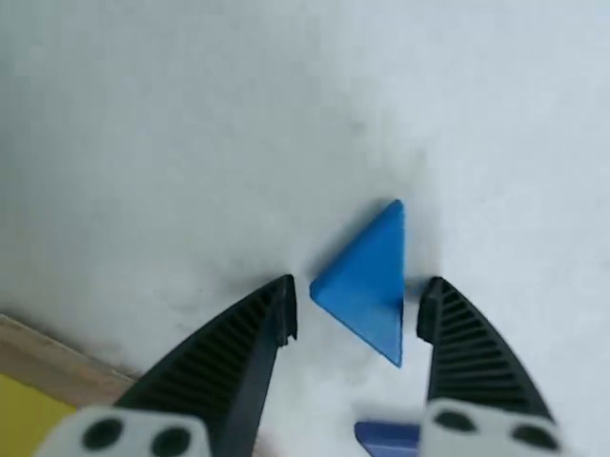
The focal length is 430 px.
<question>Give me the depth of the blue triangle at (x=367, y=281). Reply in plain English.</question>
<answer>The camera is separated from the blue triangle at (x=367, y=281) by 12.3 centimeters.</answer>
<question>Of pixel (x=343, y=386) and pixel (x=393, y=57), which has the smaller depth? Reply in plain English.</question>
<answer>Of pixel (x=343, y=386) and pixel (x=393, y=57), the one in front from the camera's view is pixel (x=393, y=57).</answer>
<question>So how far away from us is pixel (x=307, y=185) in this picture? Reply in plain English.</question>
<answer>Seen from the camera, pixel (x=307, y=185) lies at a depth of 12.2 centimeters.</answer>
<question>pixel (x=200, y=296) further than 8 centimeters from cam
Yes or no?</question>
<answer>Yes.</answer>
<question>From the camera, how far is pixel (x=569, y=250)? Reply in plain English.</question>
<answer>The range from the camera to pixel (x=569, y=250) is 13.0 centimeters.</answer>
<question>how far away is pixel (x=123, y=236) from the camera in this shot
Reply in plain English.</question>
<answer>In camera coordinates, pixel (x=123, y=236) has a depth of 12.6 centimeters.</answer>
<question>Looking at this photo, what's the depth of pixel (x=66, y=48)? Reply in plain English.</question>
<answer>The image puts pixel (x=66, y=48) at a depth of 11.0 centimeters.</answer>
